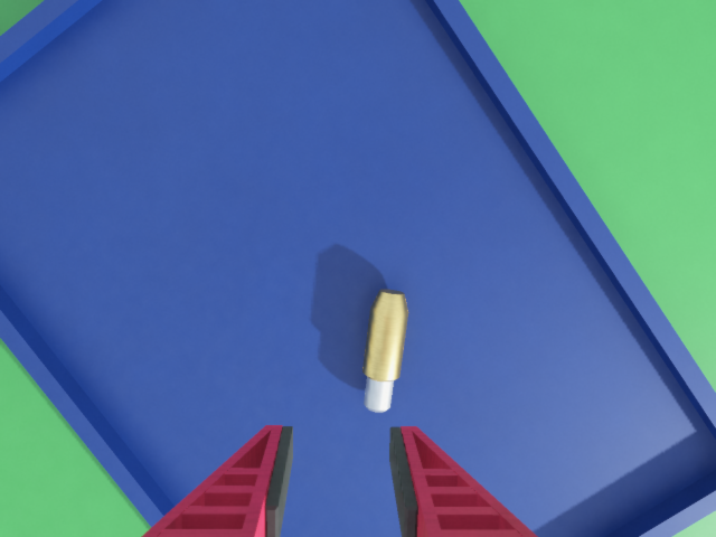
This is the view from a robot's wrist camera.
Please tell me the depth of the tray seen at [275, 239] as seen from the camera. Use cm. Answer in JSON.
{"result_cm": 22}
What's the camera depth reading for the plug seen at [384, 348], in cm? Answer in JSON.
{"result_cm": 21}
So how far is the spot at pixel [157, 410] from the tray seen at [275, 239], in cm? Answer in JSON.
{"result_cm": 8}
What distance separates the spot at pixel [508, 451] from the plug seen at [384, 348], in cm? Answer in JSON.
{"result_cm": 7}
